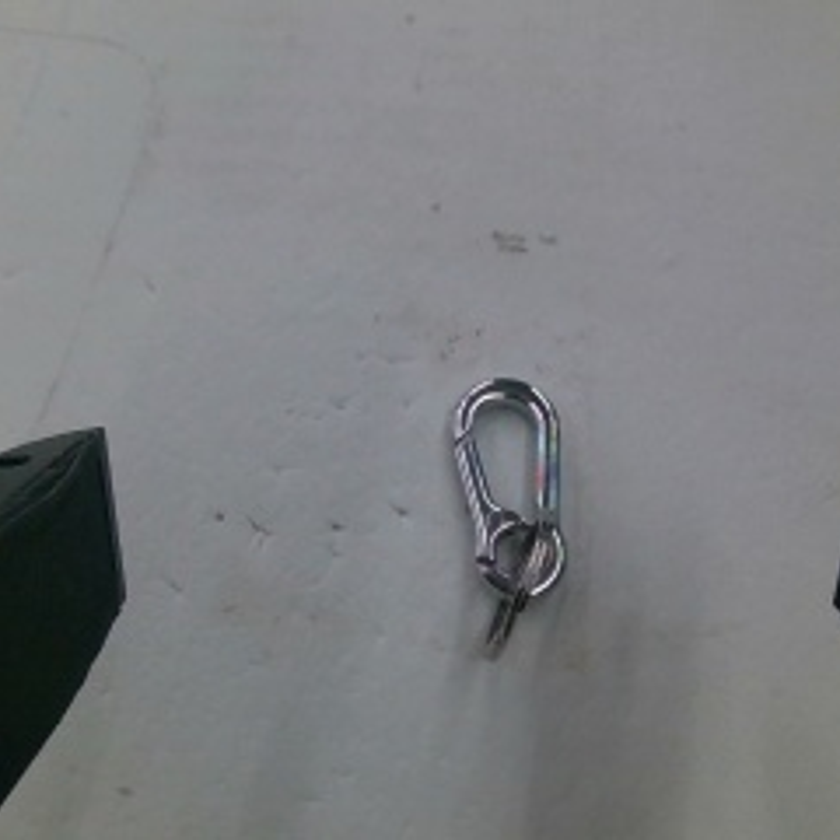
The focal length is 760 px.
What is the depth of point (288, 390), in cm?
17.8
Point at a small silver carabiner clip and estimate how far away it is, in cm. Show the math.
Position in the image: (519, 575)
Opposite edges: (500, 378), (525, 604)
Size in pixels = √((525 - 500)² + (604 - 378)²) = 227 px
True size ≈ 5.1 cm
Depth = focal length · true size / size in pixels = 760 · 5.1 / 227 = 17.1 cm
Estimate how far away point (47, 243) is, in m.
0.196
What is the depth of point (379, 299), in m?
0.187
